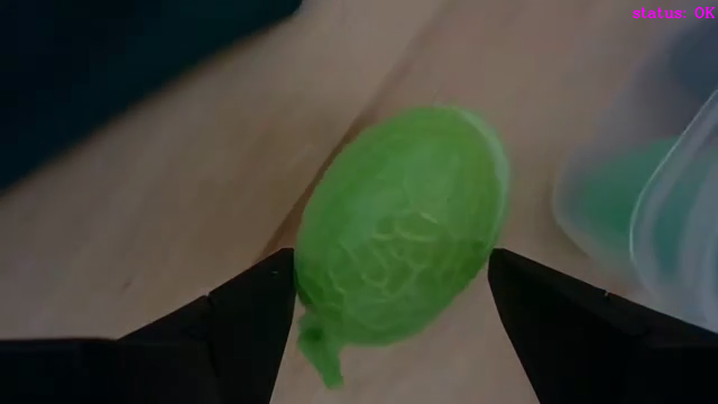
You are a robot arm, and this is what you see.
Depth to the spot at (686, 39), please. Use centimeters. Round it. 14 cm
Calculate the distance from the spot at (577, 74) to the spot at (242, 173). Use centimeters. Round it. 13 cm
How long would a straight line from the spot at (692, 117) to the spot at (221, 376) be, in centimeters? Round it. 19 cm
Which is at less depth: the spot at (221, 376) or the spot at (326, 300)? the spot at (221, 376)
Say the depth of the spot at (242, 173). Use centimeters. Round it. 12 cm
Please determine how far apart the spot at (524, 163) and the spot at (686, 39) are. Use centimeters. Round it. 8 cm
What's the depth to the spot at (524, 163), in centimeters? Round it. 14 cm
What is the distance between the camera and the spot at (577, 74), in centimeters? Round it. 13 cm
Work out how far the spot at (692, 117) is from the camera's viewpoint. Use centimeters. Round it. 15 cm
